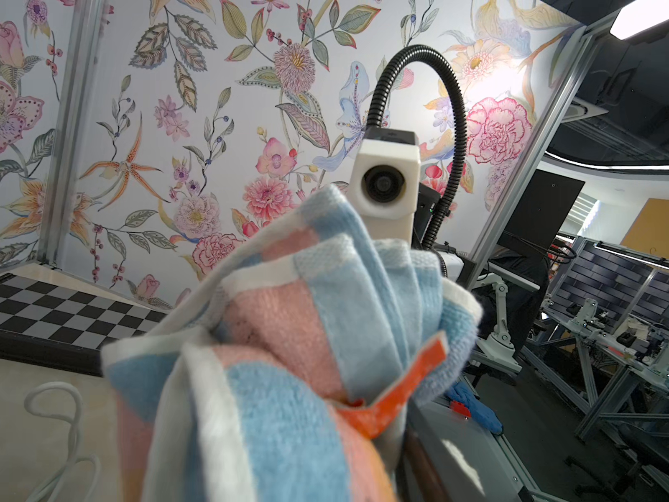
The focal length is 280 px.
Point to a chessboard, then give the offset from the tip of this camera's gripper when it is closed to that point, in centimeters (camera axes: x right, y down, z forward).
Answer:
[37, 312], offset (-53.1, 5.5, 39.4)

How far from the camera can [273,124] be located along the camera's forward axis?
661mm

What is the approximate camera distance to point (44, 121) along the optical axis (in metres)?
0.594

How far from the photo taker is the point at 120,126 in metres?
0.655

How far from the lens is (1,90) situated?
498 mm

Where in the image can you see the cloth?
(298, 348)

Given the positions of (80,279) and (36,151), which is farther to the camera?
(80,279)

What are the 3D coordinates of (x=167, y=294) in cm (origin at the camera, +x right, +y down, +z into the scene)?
(-45.9, 11.0, 75.8)

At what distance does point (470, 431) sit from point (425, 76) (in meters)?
0.856

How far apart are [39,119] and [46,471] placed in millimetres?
638

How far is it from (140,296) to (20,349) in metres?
0.320

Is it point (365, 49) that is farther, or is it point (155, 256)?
point (155, 256)

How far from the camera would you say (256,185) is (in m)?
0.695

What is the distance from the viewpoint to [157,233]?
0.719 meters

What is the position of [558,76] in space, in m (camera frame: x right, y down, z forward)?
(0.512, -0.374, 0.651)

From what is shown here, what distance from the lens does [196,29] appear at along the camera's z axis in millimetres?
610

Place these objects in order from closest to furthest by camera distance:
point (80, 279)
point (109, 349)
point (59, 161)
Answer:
point (109, 349) → point (59, 161) → point (80, 279)

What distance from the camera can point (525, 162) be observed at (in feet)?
2.237

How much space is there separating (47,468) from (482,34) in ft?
3.361
